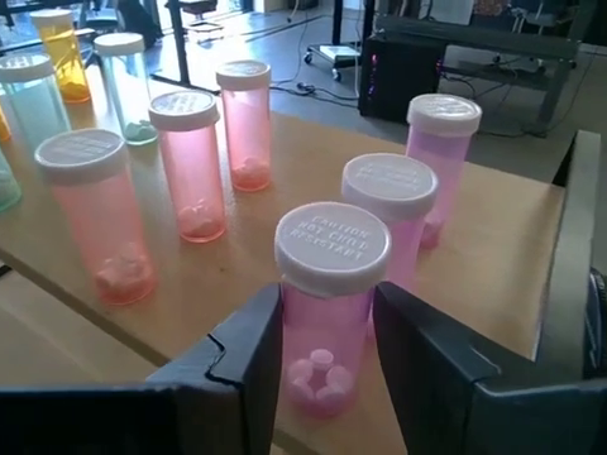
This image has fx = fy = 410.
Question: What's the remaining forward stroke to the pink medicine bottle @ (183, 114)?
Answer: 5.9 centimetres

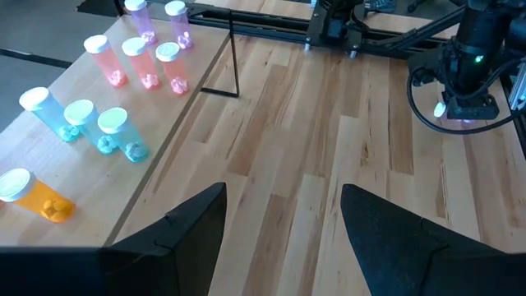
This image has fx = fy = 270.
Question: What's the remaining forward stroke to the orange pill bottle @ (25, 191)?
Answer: 8.6 centimetres

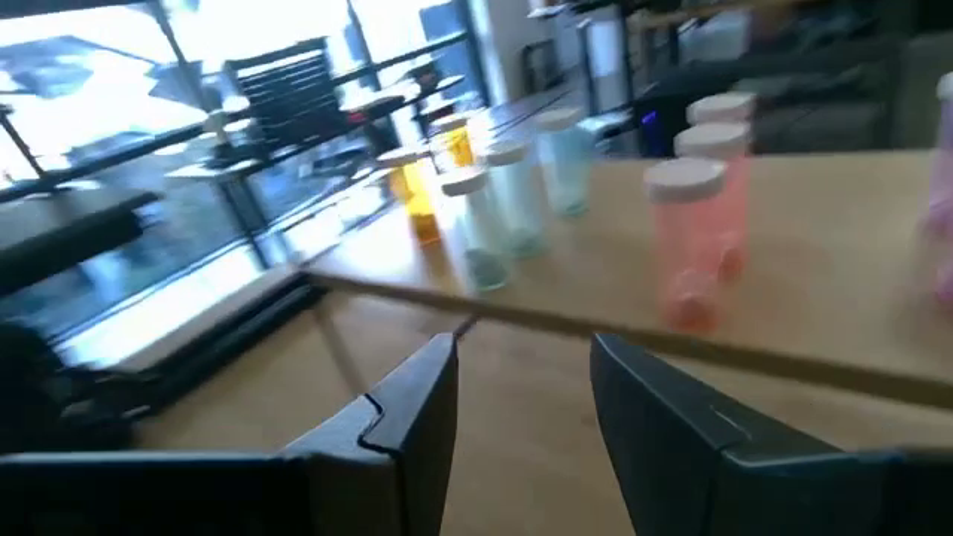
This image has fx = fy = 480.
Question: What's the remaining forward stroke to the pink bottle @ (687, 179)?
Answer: 7.1 centimetres

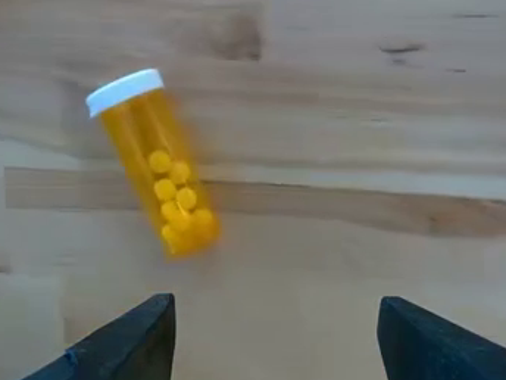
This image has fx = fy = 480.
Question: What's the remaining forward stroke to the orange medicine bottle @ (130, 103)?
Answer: 7.4 centimetres

